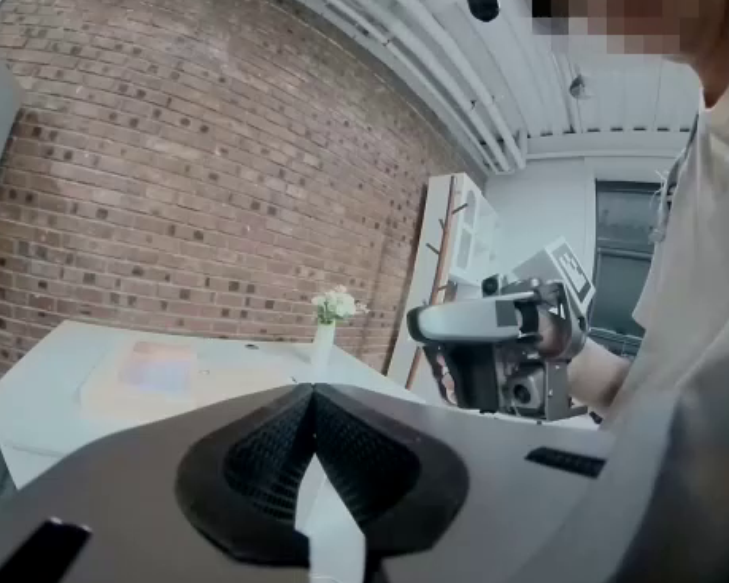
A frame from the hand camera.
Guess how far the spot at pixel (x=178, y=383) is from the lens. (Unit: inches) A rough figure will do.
I'd say 19 inches.
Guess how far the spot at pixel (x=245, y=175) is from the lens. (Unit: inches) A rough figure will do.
I'd say 32 inches.
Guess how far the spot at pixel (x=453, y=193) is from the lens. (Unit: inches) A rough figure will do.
I'd say 46 inches.
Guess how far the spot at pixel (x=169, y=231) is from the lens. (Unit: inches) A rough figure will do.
I'd say 26 inches.
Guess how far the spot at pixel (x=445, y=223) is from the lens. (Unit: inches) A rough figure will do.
I'd say 46 inches.
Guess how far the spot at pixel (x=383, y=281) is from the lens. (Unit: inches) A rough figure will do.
I'd say 61 inches.
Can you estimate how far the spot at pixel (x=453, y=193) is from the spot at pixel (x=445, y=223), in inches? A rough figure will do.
~7 inches
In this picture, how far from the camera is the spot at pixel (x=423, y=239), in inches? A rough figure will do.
Maybe 64 inches.
